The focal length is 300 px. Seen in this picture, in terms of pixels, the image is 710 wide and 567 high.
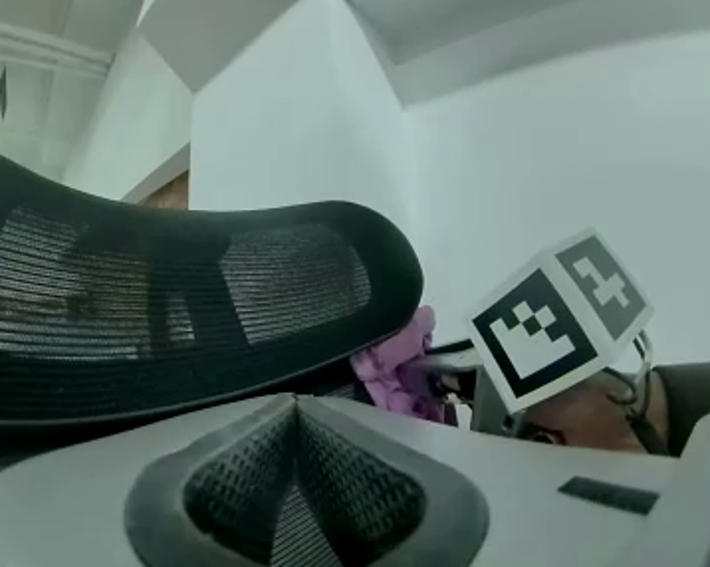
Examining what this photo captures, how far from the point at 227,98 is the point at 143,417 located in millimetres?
601

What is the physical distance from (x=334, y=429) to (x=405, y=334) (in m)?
0.21

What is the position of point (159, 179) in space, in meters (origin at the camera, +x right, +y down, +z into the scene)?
(-0.755, -0.408, 0.968)

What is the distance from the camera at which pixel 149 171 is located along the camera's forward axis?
89.8cm

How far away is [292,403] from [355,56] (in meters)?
0.49

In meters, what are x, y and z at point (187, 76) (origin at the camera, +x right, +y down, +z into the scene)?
(-0.379, -0.495, 0.538)

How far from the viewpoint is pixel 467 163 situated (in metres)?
0.46

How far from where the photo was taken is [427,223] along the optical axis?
0.51m

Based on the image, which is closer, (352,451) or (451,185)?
(352,451)

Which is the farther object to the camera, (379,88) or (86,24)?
(86,24)

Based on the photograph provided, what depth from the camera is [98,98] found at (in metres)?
1.68

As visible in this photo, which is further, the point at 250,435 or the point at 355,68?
the point at 355,68

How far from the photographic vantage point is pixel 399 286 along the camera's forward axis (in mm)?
301

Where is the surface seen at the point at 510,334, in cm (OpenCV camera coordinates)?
(8.9, 2.9, 16.8)

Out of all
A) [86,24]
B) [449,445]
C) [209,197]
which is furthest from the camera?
[86,24]

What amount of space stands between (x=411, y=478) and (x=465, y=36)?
0.63 m

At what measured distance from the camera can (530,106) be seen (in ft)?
1.31

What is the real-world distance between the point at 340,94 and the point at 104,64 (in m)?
2.74

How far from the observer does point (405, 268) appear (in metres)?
0.31

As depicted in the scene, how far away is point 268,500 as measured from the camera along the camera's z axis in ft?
0.29

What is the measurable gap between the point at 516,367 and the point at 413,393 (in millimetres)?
140

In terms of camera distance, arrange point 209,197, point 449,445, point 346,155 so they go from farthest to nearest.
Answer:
point 209,197 → point 346,155 → point 449,445

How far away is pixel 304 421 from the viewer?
97 mm
